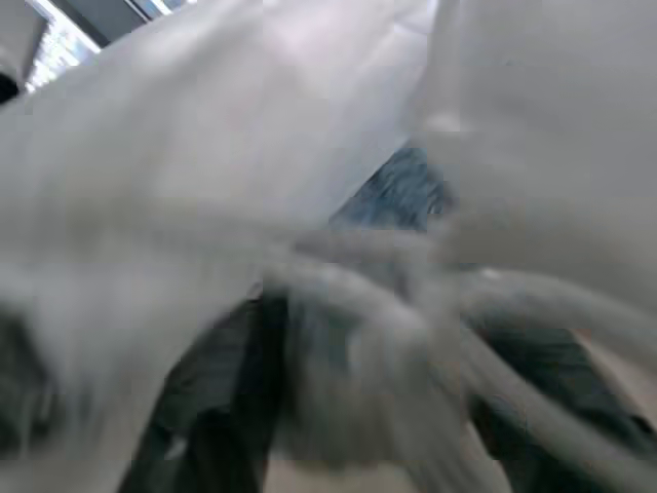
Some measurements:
I need to know: is the surface at 608,381 over 1.6 inches from the camera? Answer yes or no. -> Yes
What is the distance between the camera and the surface at 309,364? -> Approx. 3.3 inches
How far from the camera would you say the surface at 625,428 is? -> Approx. 2.4 inches
Now determine: the surface at 603,370 or the surface at 297,383, which is farther from the camera? -> The surface at 297,383
Quick one: depth of the surface at 529,352? -> Approx. 2.7 inches
depth from camera for the surface at 501,457 -> Approx. 2.8 inches
Give the 3D distance separating the surface at 297,383 and the surface at 529,352. -> Approx. 1.8 inches
